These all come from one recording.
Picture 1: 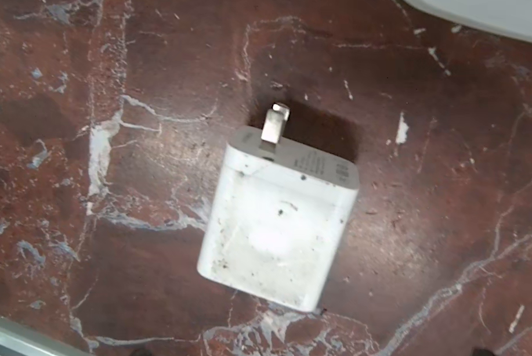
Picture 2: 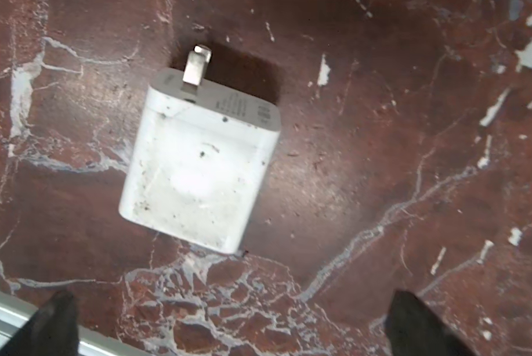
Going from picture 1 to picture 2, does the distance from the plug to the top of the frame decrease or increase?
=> Decrease
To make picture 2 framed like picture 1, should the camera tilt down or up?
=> Up
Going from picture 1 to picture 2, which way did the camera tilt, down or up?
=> Down
